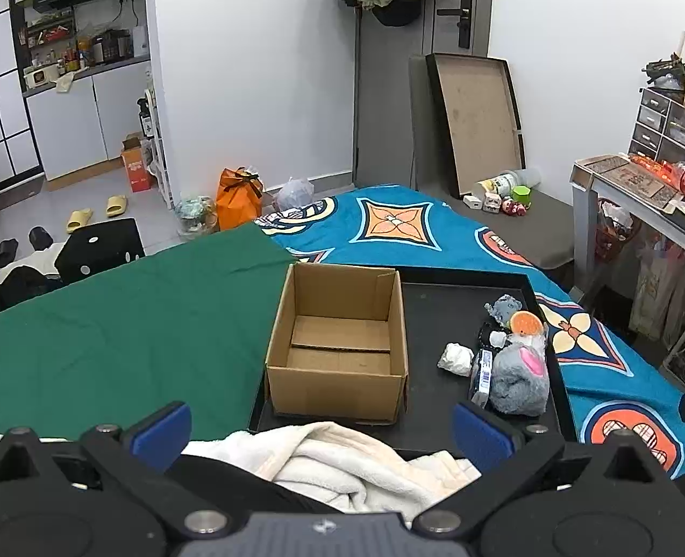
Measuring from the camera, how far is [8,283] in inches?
38.52

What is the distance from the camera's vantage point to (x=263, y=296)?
2.096ft

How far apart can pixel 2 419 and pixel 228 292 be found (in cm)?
43.7

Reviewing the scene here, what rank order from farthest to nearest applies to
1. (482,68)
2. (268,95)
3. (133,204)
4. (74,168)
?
1. (74,168)
2. (133,204)
3. (268,95)
4. (482,68)

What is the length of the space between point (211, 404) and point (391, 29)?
5.053 feet

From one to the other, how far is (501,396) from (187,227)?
1.39 metres

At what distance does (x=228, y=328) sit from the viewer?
0.58 meters

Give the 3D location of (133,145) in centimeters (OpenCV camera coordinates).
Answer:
(-112.4, -74.7, 189.1)

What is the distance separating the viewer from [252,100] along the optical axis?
1.54 meters

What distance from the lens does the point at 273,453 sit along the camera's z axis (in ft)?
1.12

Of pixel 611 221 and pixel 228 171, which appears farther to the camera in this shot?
pixel 228 171

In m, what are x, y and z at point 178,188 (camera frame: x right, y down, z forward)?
(-0.709, -0.404, 1.616)

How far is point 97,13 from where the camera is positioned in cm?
194.5

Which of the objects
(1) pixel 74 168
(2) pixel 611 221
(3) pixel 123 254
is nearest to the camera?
(2) pixel 611 221

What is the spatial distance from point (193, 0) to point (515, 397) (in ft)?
5.18

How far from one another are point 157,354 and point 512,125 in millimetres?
1132

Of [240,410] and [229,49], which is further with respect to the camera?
[229,49]

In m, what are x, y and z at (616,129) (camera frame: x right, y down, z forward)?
(0.721, -0.403, 0.817)

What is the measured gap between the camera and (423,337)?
55.8cm

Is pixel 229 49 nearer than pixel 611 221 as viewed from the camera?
No

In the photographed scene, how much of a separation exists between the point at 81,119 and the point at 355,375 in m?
2.58

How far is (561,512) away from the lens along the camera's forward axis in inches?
2.12

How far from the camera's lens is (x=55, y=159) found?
2039 millimetres
